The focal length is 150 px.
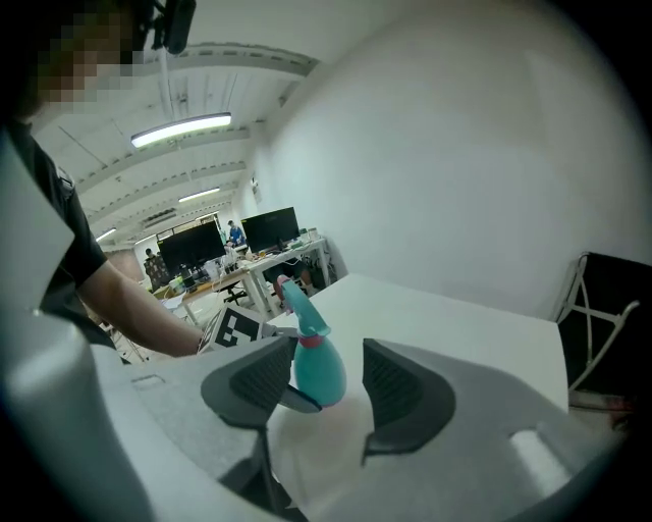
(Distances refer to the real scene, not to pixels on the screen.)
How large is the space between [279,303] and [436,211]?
1.90 metres

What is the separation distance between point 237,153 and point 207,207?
93.17 inches

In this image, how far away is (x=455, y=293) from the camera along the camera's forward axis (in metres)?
0.95

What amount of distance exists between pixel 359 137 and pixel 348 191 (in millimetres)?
481

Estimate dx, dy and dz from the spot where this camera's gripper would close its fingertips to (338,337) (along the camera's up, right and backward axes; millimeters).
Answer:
(-158, 32, -291)

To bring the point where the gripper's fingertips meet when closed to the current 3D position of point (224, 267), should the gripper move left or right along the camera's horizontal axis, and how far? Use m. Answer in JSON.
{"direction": "left", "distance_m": 0.917}

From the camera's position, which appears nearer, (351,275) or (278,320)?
(278,320)

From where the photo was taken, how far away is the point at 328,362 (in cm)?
17.5

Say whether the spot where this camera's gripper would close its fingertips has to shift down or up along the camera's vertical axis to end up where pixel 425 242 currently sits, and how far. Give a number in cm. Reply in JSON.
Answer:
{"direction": "up", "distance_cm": 19.4}

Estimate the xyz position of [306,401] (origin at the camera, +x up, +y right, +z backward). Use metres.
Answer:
(-0.201, -0.034, -0.174)

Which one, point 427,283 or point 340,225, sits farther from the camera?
point 340,225

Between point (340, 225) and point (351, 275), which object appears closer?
point (351, 275)

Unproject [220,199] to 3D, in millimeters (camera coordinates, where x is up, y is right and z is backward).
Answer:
(1979, -3478, -4106)

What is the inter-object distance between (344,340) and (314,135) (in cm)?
184.1

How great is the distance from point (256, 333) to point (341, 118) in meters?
1.62

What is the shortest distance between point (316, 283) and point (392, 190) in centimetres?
147.7

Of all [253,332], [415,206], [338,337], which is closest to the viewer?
[253,332]

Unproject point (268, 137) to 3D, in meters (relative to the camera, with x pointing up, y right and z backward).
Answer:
(1.979, -0.974, -1.960)

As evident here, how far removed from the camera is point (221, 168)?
2.86m

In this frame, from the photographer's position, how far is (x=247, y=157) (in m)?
2.43

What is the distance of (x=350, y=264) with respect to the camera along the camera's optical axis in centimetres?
175.2

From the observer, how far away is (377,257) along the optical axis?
4.666 ft

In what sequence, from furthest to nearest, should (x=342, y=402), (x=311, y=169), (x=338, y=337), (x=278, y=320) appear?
(x=311, y=169), (x=278, y=320), (x=338, y=337), (x=342, y=402)

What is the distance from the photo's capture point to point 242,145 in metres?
2.40

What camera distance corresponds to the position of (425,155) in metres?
0.77

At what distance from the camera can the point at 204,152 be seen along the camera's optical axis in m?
2.08

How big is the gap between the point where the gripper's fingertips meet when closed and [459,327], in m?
0.42
